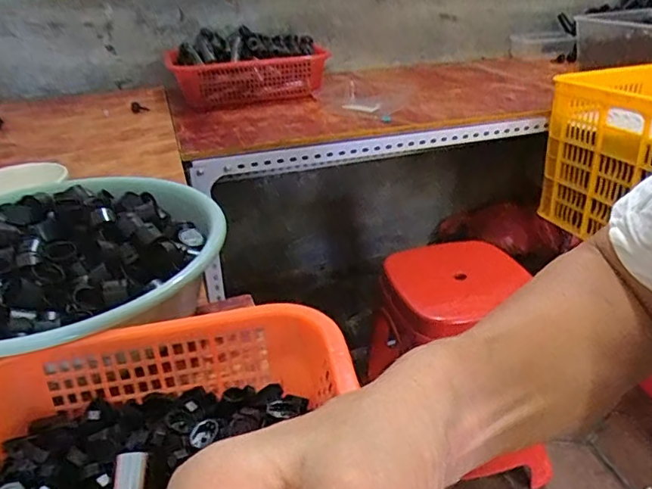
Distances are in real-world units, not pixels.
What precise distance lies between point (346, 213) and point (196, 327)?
1423 mm

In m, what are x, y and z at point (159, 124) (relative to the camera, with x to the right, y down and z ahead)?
(-0.359, -0.258, 1.147)

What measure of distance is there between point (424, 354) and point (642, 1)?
1.824m

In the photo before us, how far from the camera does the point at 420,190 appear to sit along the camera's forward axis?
6.044 ft

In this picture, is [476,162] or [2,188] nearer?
[2,188]

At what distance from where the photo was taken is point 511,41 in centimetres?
156.8

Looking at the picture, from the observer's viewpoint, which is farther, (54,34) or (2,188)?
(54,34)

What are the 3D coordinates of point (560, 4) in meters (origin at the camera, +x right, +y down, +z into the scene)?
(0.686, -0.702, 1.559)

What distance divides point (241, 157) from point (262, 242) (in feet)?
2.406

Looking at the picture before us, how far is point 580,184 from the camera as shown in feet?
3.526

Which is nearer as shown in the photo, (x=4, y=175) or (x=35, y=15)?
(x=4, y=175)

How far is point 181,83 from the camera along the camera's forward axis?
120.0 cm

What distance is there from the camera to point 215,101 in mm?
1226

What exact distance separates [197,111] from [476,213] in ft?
3.579

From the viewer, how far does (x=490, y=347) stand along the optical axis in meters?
0.235

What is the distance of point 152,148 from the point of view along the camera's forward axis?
1.003m

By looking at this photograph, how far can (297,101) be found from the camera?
3.972 feet

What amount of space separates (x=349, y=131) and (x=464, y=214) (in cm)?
97.1

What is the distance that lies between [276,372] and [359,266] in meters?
1.510

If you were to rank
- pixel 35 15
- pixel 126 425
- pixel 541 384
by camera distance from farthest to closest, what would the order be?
1. pixel 35 15
2. pixel 126 425
3. pixel 541 384

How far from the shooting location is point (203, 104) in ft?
3.978

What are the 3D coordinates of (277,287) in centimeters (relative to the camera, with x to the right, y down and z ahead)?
(-16.5, 14.4, 180.1)

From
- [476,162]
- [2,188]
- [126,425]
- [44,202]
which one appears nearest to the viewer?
[126,425]
